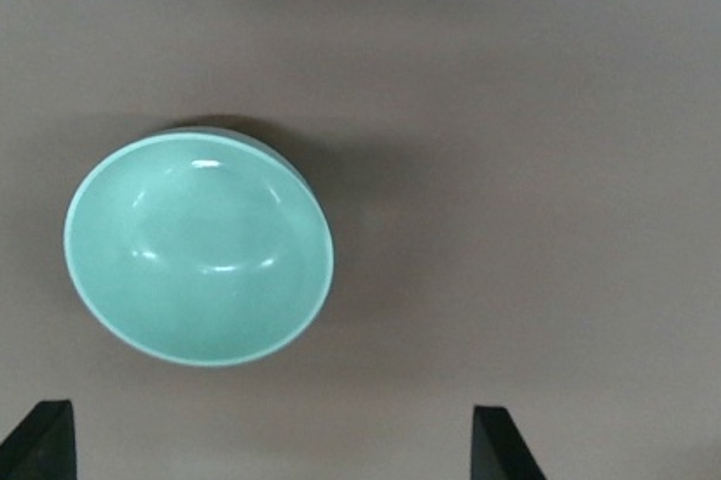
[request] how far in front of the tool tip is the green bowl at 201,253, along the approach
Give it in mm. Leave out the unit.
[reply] 230
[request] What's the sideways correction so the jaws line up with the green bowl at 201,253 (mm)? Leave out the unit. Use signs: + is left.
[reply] +58
